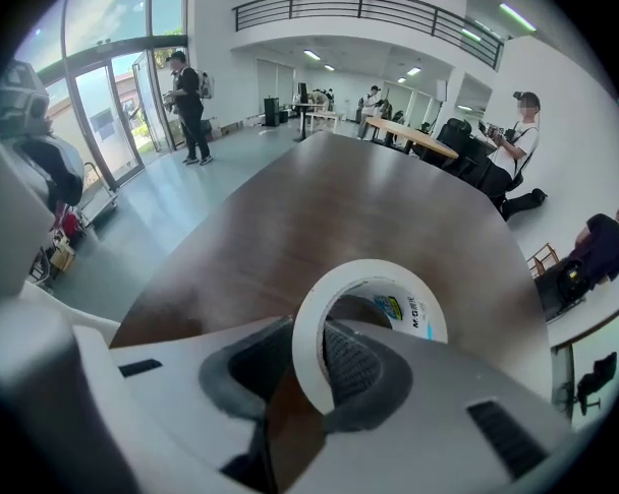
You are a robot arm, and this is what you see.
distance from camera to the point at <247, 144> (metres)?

The depth is 2.886 metres.

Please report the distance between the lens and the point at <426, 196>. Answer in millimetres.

310 millimetres or so.

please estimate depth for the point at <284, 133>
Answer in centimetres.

349.1 centimetres.

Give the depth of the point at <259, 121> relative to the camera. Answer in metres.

About 4.470 metres.

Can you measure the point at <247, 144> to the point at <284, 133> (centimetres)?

They're about 119.2 centimetres apart.

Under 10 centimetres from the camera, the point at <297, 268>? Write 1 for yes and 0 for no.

0

